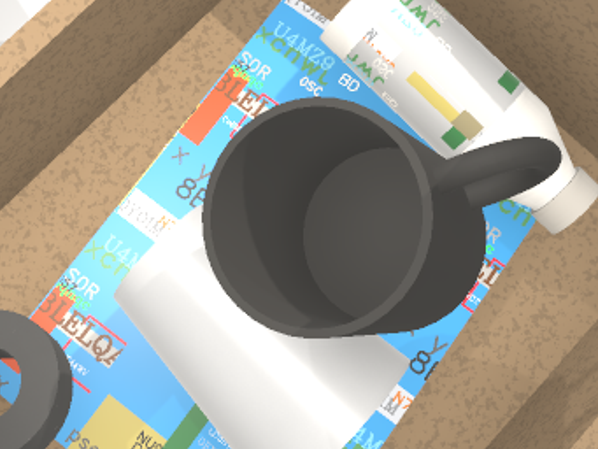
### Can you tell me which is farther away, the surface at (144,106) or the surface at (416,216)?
The surface at (144,106).

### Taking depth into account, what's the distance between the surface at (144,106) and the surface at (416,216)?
Approx. 16.3 centimetres.

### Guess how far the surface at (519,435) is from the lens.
Approx. 45.4 centimetres.

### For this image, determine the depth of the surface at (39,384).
Approx. 44.6 centimetres.

